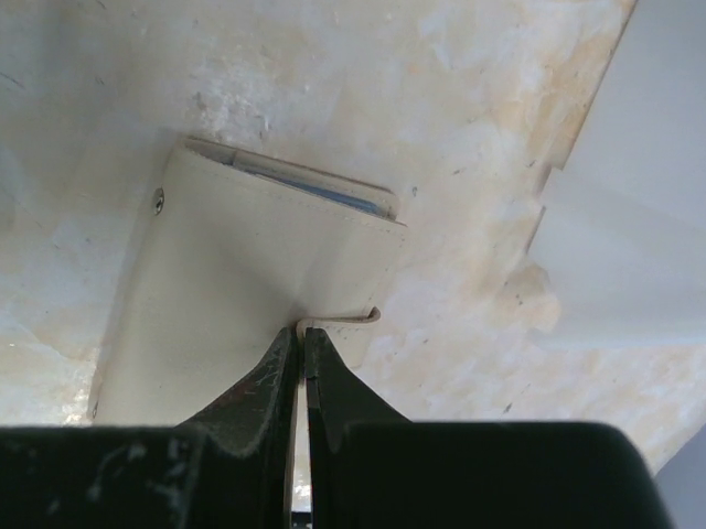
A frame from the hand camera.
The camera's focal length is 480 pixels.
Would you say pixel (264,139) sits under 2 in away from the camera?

nope

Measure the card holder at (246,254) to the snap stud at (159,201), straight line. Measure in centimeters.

3 cm

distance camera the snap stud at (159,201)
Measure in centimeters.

12 cm

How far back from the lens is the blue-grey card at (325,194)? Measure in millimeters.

148 mm

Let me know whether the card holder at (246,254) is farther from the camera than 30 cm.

nope

